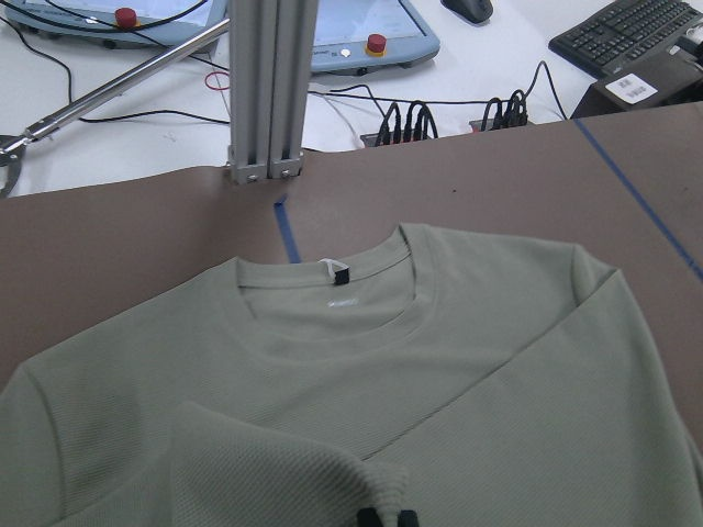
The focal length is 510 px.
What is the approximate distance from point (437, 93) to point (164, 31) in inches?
16.57

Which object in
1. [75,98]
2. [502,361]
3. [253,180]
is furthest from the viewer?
[75,98]

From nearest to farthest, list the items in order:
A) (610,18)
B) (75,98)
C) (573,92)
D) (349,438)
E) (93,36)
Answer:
(349,438)
(75,98)
(93,36)
(573,92)
(610,18)

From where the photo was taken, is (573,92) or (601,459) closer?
(601,459)

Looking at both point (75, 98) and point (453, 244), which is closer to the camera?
point (453, 244)

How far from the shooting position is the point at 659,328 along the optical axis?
1.549ft

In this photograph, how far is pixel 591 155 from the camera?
608 millimetres

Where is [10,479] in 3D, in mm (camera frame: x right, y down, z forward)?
(-214, 134, 318)

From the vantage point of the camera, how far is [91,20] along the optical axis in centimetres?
72.1

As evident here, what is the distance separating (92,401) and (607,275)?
0.46 meters

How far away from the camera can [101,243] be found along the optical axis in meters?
0.43

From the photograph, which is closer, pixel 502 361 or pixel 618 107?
pixel 502 361

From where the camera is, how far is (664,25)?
1.03 m

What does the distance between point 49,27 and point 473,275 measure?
0.68 m

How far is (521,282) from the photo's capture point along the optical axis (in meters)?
0.48

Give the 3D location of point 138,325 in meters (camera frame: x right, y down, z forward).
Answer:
(-0.164, 0.045, 0.392)

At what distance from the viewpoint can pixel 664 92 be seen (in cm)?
79.1

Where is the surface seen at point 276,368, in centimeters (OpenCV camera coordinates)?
(-5.8, 7.8, 39.0)

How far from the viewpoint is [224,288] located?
0.42 m

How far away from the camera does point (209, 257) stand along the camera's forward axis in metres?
0.44

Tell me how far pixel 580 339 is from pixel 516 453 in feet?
0.41

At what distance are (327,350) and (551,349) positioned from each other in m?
0.19

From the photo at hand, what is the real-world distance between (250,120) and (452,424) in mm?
297
